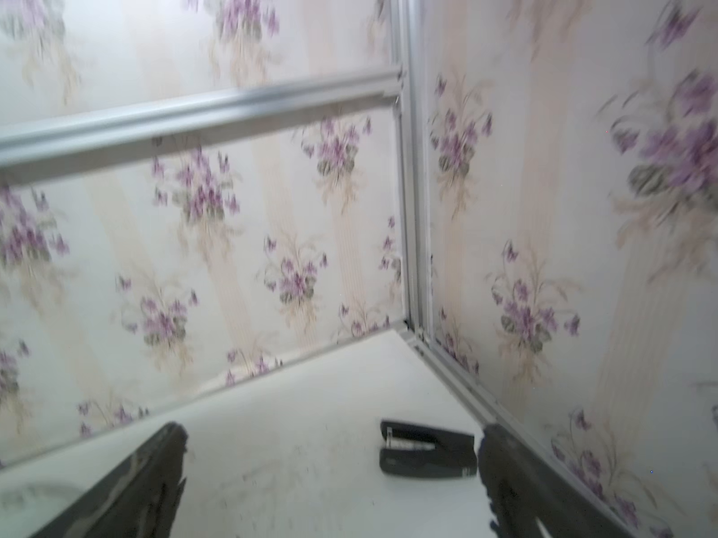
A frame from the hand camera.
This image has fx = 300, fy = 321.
Question: Approach-axis distance from fingertips to the black stapler, please. (in cm) A rough figure will do.
Answer: 15 cm forward.

Question: vertical gripper-frame offset to the black stapler? (in cm) A rough figure will do.
Answer: That's 23 cm down, gripper frame.

Question: Lateral offset, tool tip to the black stapler? (in cm) A rough figure will do.
Answer: 11 cm to the right.

